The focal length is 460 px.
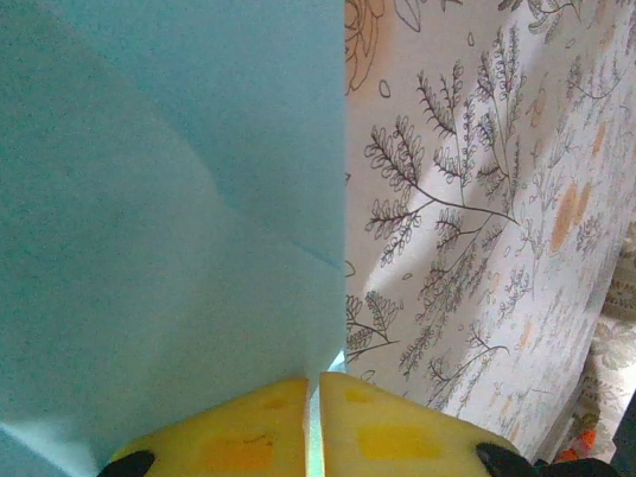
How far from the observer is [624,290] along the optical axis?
0.604 meters

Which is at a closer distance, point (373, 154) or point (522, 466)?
point (522, 466)

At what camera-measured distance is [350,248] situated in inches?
3.81

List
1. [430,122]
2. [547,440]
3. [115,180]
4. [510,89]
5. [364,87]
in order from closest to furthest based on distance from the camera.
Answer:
[115,180]
[364,87]
[430,122]
[510,89]
[547,440]

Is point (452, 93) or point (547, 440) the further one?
point (547, 440)

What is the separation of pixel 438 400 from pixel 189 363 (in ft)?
0.416

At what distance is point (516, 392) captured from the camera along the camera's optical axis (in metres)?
0.286

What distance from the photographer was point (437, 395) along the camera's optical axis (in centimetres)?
16.9

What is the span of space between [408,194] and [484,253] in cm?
6.8

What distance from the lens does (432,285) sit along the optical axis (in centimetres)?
13.6

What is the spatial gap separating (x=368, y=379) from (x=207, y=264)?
7.0 centimetres

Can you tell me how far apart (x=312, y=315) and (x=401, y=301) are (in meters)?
0.040

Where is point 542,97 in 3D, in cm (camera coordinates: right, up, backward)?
(8.1, 5.1, -16.6)

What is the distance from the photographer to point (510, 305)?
0.216 metres

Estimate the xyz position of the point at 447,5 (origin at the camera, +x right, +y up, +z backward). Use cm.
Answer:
(2.8, 5.1, -9.9)

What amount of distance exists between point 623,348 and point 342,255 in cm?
67.2

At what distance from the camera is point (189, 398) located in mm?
72

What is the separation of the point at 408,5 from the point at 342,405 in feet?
0.245

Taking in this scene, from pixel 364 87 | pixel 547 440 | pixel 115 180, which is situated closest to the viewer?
pixel 115 180

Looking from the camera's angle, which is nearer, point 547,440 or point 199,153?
point 199,153

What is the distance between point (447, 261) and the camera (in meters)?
0.140

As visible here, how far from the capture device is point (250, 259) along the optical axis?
73mm

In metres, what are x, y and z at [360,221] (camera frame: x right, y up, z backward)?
(0.009, 0.004, -0.097)
